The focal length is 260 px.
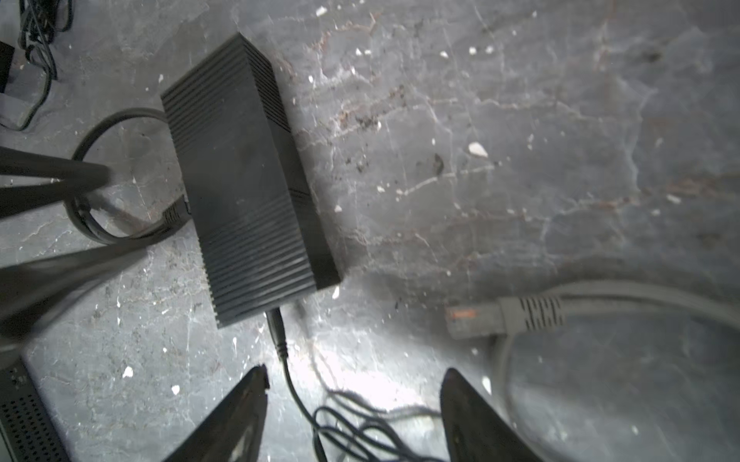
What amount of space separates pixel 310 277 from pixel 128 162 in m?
0.199

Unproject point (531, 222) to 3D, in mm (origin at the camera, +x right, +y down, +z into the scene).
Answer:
(81, -4, 118)

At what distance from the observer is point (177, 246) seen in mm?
189

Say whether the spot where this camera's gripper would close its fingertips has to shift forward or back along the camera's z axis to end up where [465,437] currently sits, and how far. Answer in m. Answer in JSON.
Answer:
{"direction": "back", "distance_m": 0.017}

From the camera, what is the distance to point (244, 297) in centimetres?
13.6

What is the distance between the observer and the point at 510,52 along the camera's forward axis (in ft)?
0.403

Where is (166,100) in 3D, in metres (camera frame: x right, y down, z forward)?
(-0.116, -0.076, 0.160)

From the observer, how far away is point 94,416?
0.215m

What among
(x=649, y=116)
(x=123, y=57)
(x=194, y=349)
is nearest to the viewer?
(x=649, y=116)

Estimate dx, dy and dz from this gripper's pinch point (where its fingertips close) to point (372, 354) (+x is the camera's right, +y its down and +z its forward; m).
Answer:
(0.011, 0.012, 0.046)

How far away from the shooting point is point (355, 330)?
0.144 meters

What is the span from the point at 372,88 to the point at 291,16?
0.247 ft

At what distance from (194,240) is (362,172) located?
0.129 meters

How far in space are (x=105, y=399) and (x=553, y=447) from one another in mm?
310

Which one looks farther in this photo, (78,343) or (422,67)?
(78,343)

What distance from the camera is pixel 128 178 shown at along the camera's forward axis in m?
0.210

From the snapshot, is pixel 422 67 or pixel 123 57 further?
pixel 123 57

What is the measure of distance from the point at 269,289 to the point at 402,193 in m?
0.082

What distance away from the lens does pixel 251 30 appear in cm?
17.5

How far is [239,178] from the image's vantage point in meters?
0.141

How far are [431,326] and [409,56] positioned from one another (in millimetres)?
133

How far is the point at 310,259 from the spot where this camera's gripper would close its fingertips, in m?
0.053

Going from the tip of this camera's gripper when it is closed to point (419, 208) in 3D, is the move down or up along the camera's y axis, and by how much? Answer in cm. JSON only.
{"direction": "up", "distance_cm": 6.2}

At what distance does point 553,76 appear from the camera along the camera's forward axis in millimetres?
117

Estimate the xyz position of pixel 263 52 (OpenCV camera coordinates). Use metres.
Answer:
(-0.061, -0.111, 0.171)

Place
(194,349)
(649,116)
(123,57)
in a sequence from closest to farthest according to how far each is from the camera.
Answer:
(649,116)
(194,349)
(123,57)

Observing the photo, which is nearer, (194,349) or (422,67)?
(422,67)
